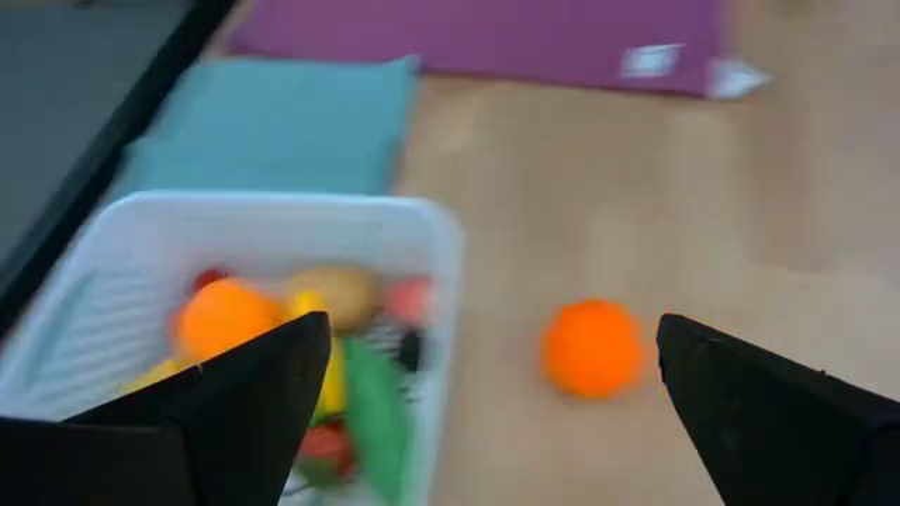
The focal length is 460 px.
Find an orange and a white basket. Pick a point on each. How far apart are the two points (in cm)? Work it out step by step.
Orange: pixel (592, 335), depth ~ 23.1 cm
White basket: pixel (89, 339), depth ~ 23.0 cm
Difference in the image plane ~ 25.7 cm
Depth difference = 23.1 - 23.0 = 0.1 cm
Total distance = sqrt(difference in the image plane**2 + depth difference**2) = sqrt(25.7**2 + 0.1**2) = 25.7 cm
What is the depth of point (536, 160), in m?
0.336
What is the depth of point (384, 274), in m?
0.277
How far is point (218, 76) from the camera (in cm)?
42.3
